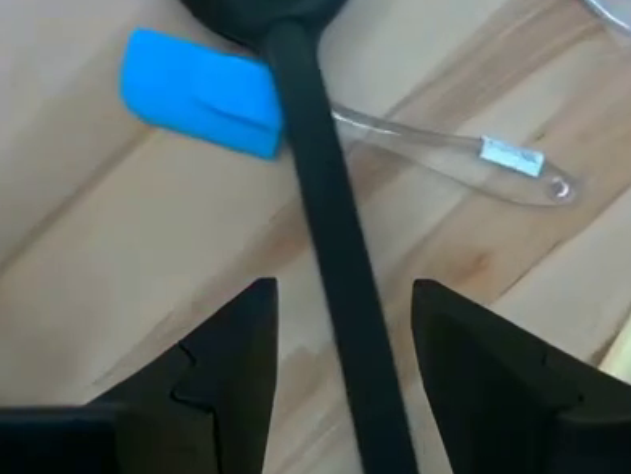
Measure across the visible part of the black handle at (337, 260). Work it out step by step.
Actual span ≈ 1.7 cm
Endpoints: (319, 265), (367, 254)
Span in pixels = √((367 − 319)² + (265 − 254)²) = 49 px
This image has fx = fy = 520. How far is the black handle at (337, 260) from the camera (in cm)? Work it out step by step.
Depth = focal length × actual span / span in pixels = 520 × 1.7 / 49 = 18.0 cm
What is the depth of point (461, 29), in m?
0.192
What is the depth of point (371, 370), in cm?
18.8
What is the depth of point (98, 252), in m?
0.197
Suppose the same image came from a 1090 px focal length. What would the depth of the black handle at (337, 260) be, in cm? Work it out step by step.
Depth = focal length × actual span / span in pixels = 1090 × 1.7 / 49 = 37.8 cm
